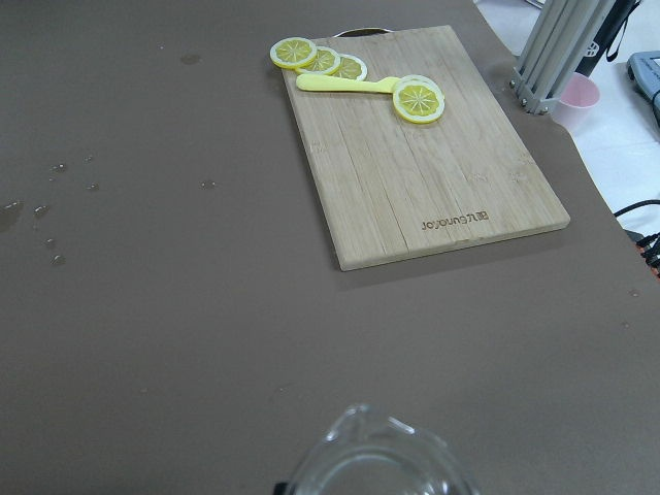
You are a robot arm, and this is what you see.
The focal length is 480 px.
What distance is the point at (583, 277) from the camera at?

Looking through the camera, the point at (583, 277) is about 46.3 cm away.

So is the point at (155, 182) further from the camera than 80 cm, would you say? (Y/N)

N

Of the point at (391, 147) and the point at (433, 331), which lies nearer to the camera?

Of the point at (391, 147) and the point at (433, 331), the lower depth value goes to the point at (433, 331).

